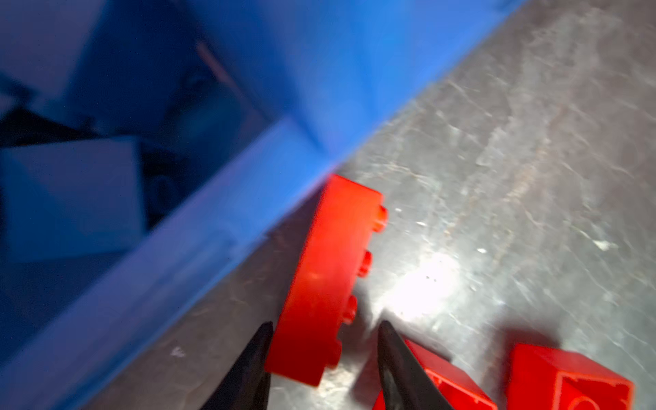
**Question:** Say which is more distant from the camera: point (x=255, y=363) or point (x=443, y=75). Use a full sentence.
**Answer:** In this photo, of point (x=255, y=363) and point (x=443, y=75), the more distant one is point (x=443, y=75).

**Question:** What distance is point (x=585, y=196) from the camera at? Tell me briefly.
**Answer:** The image puts point (x=585, y=196) at a depth of 11.4 cm.

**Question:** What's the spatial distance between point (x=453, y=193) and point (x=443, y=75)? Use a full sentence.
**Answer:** Point (x=443, y=75) lies at a distance from point (x=453, y=193) of about 5.3 cm.

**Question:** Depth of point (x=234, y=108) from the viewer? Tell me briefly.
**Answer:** Point (x=234, y=108) has a depth from the camera of 9.9 cm.

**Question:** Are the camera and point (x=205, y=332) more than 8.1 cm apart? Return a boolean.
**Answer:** True

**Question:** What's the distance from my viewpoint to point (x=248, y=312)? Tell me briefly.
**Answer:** The distance from the camera to point (x=248, y=312) is 10.4 cm.

